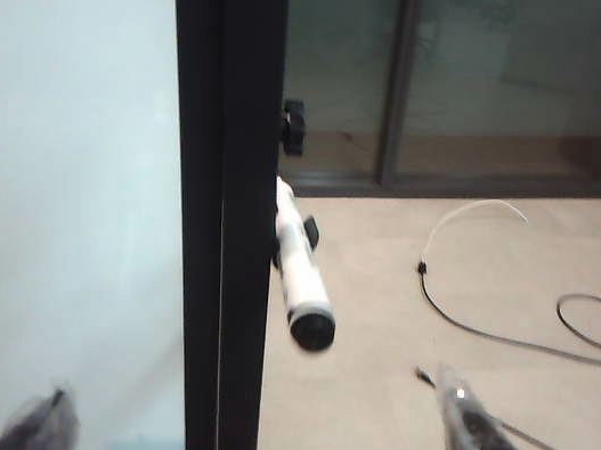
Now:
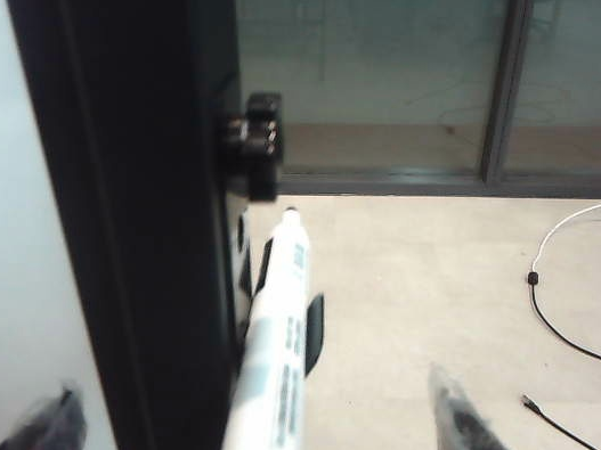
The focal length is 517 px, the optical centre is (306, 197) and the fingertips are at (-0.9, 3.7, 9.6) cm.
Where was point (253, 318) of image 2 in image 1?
[279, 224]
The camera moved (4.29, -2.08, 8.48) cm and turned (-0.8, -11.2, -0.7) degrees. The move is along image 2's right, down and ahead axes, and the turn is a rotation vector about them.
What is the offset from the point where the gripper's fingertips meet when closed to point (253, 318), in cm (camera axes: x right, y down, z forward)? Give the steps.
In image 1: (279, 224)
Lens distortion: small
Without the rotation = (279, 224) rotated by (0.8, 11.2, 0.7) degrees = (380, 217)
Parallax in x = 380 - 253 = 127 px
Pixels from centre = 380 - 306 = 74 px
Depth = (focal length * move right - pixels from centre * move ahead) / parallax = (517 * 4.29 - 74 * 8.48) / 127 = (2217.93 - 627.52) / 127 = 1590.41 / 127 = 12.5 cm
Right of the camera = (x - centre x) * depth / focal length = (253 - 306) * 12.5 / 517 = -1.3 cm
Down from the camera = (y - centre y) * depth / focal length = (318 - 197) * 12.5 / 517 = 2.9 cm
Offset = (right, down, depth) - fingertips = (-1.3, 2.9, 12.5) - (-0.9, 3.7, 9.6) = (-0.4, -0.8, 2.9) cm
Would closing now pinch that exact spot? no
